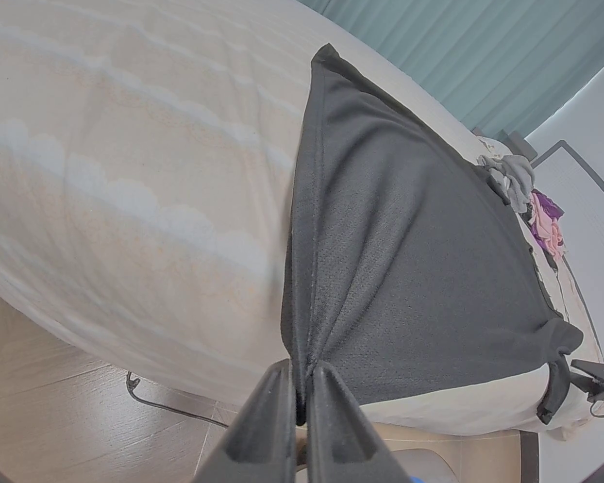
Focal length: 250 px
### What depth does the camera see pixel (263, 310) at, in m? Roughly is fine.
Approx. 0.12 meters.

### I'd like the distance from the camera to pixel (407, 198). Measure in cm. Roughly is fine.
Approx. 21 centimeters.

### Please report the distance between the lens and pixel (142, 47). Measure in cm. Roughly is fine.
Approx. 15 centimeters.

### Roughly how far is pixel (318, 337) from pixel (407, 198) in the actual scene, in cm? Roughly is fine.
Approx. 15 centimeters.

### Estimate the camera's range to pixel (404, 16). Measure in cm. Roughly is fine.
Approx. 111 centimeters.

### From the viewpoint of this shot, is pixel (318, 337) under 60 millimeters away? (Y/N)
N.

